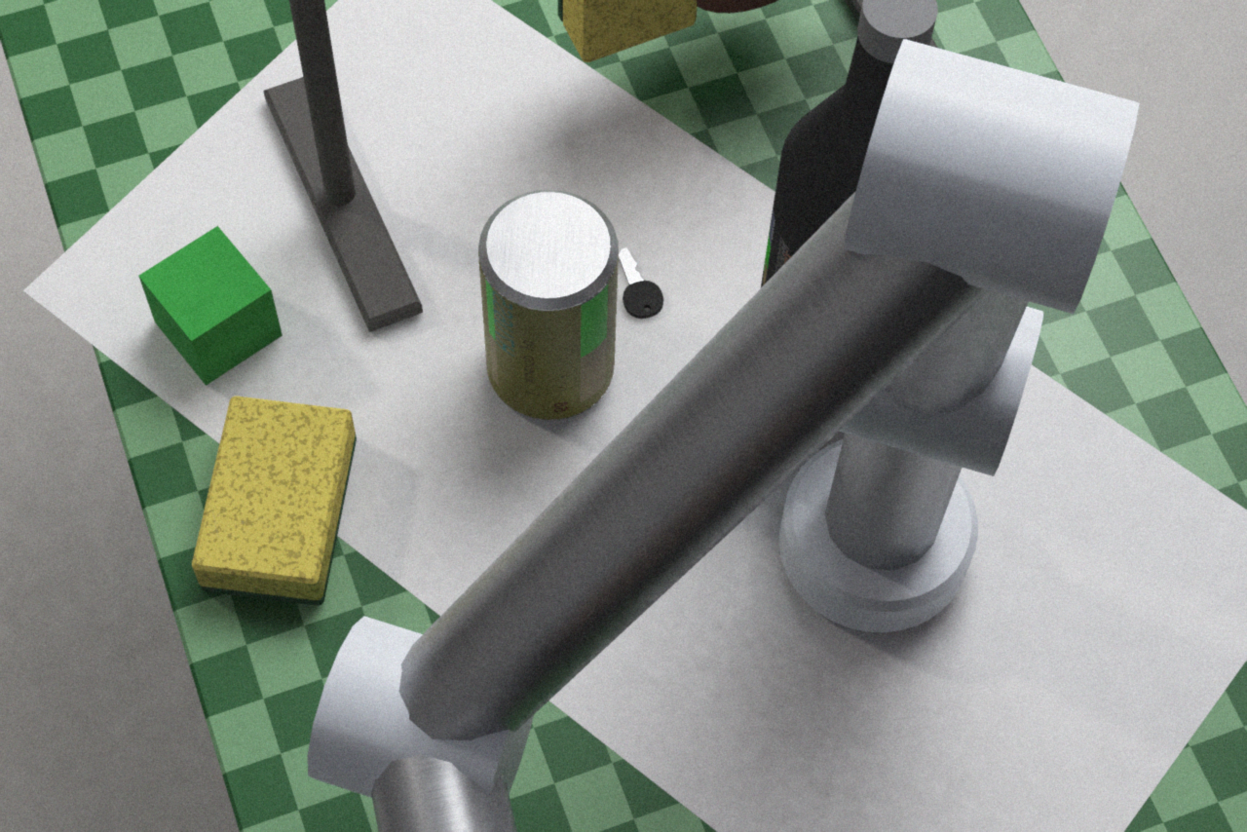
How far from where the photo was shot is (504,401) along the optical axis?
1.120 meters

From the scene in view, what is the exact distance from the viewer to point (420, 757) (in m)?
0.892

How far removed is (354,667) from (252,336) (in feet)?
0.896

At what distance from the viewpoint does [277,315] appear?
1.121m

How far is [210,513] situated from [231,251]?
13.9cm

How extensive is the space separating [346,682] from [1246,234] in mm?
1266

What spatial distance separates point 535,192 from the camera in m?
1.042

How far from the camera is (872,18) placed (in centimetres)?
86.8

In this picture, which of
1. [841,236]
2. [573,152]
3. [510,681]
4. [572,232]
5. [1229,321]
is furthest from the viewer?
[1229,321]

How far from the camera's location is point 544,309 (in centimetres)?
101.5

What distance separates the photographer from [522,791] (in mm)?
1033

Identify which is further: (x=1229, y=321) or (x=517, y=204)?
(x=1229, y=321)

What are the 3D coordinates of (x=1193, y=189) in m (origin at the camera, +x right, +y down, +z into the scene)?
(0.511, -0.203, 1.962)

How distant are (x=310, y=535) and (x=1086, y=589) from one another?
38.3cm

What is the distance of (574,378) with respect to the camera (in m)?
1.082

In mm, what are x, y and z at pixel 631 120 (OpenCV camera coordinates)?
(5, -163, 1207)

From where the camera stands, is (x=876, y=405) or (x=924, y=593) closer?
(x=876, y=405)
